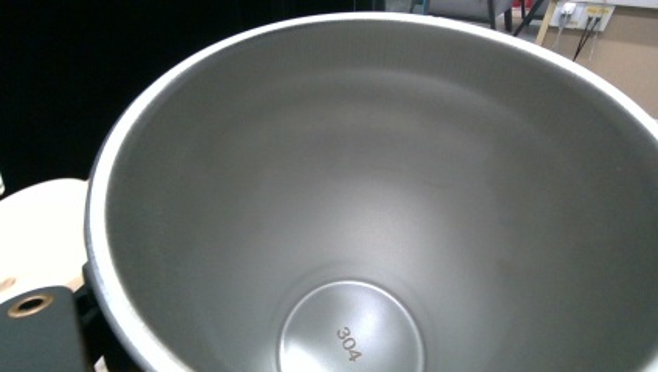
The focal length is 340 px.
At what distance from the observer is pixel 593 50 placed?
4.113ft

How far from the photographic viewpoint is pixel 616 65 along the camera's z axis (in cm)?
124.8

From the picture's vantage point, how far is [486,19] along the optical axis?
3039 millimetres

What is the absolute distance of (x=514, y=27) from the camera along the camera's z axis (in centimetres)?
354.9

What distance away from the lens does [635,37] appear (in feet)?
3.889
